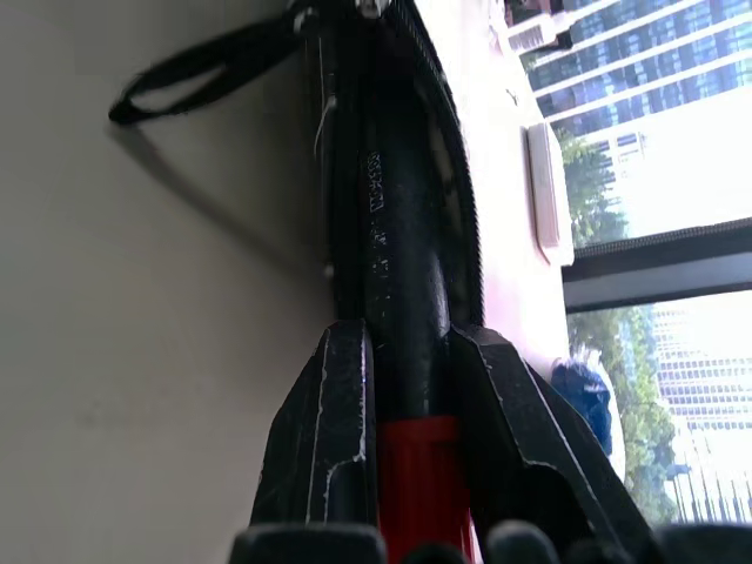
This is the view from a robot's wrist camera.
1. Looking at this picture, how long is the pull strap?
2.4 in
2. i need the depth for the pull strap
5.2 in
